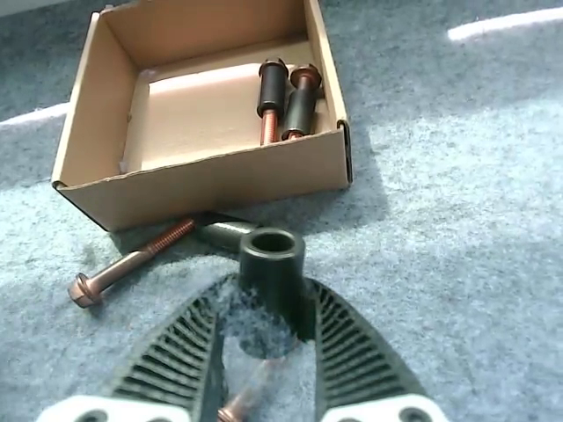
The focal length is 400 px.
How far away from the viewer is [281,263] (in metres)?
0.102

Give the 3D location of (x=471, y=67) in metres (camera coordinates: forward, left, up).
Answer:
(0.262, -0.118, 0.095)

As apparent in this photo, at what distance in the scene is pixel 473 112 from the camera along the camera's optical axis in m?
0.242

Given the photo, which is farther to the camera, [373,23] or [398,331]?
[373,23]

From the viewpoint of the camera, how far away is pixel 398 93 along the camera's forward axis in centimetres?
26.1

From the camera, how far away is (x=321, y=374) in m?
0.087

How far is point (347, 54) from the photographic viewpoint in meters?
0.289

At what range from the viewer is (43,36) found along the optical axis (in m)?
0.376

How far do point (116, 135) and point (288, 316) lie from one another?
0.211 m

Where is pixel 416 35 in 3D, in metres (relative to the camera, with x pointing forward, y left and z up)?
(0.286, -0.090, 0.126)

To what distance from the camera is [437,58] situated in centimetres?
27.1

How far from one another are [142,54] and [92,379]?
233 mm

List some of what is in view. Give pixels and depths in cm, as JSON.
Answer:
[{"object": "box wall", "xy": [220, 179], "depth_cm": 20.9}, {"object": "upright black sleeve", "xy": [272, 256], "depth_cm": 10.2}]

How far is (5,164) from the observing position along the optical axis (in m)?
0.290

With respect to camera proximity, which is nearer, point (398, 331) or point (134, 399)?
point (134, 399)

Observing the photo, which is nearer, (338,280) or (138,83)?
(338,280)

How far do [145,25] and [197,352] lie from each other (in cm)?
27.3

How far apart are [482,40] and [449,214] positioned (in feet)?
0.469
